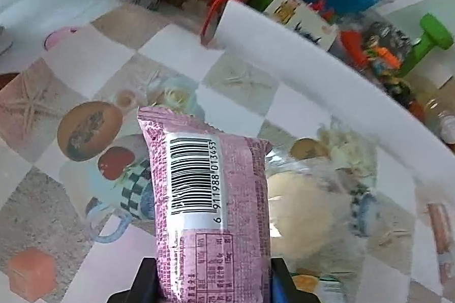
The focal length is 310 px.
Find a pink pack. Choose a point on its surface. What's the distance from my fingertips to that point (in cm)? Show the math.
Where the fingertips would meet: pixel (209, 268), depth ≈ 13.1 cm
Pink pack: pixel (210, 187), depth ≈ 10.8 cm
Ahead = object depth - fingertip depth = 10.8 - 13.1 = -2.3 cm
Right of the fingertips ≈ 0.0 cm
Down from the fingertips ≈ -3.5 cm
Distance = sqrt(ahead^2 + right^2 + down^2) = sqrt((-2.3)^2 + 0.0^2 + (-3.5)^2) = 4.2 cm
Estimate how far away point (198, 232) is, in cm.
10.4
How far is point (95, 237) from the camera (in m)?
0.174
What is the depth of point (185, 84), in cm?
24.8
